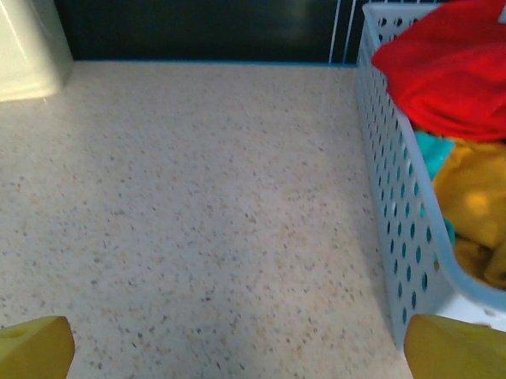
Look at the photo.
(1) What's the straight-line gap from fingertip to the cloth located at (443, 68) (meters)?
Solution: It's 0.176 meters.
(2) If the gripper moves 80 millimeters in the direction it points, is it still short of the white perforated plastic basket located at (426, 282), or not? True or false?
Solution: False.
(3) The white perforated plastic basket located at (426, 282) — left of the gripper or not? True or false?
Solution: False.
